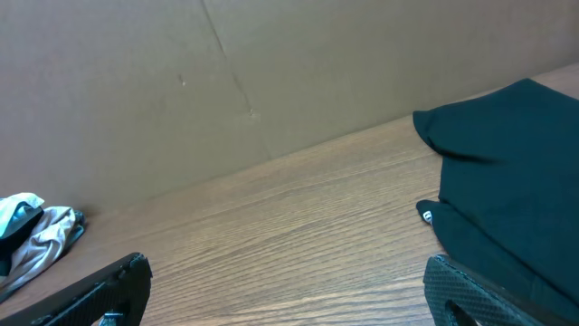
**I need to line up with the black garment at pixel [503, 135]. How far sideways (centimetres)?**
Right 29.4 centimetres

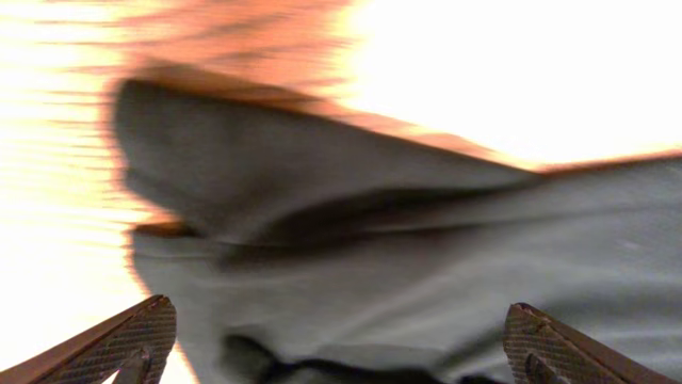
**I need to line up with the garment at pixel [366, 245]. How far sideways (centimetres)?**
Right 1.1 centimetres

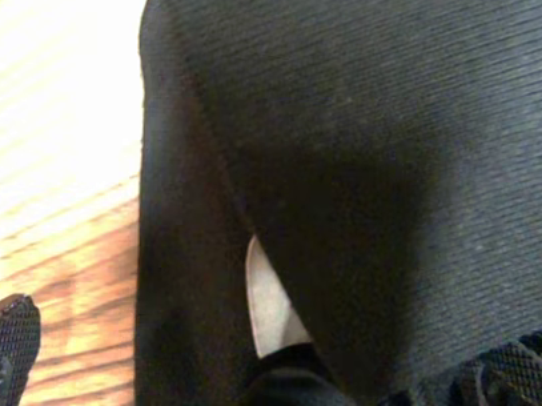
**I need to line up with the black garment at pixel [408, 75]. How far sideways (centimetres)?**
Right 3.6 centimetres

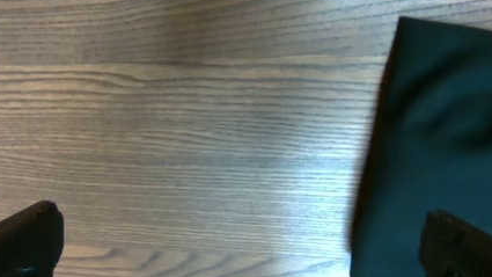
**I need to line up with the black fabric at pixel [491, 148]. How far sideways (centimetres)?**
Right 16.1 centimetres

